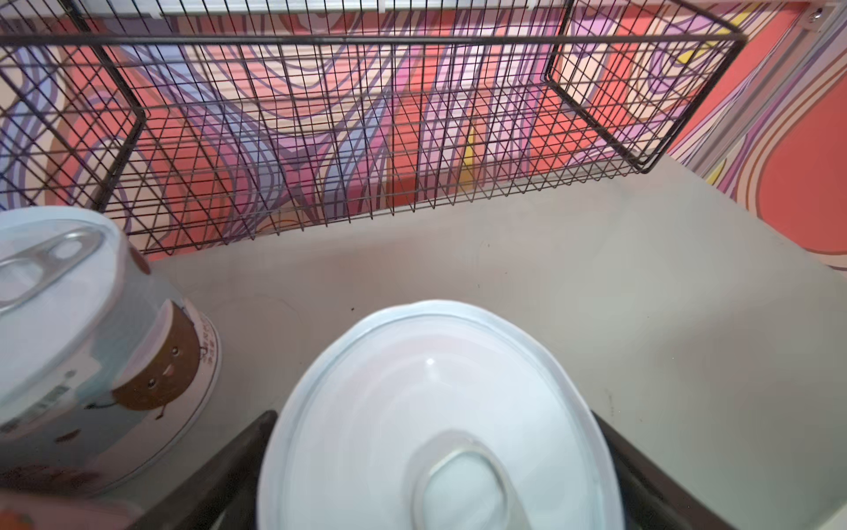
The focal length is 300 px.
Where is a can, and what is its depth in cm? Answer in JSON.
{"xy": [110, 354], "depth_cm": 8.5}
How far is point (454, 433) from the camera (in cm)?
6.8
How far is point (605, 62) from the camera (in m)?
0.371
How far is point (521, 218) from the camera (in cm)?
20.3
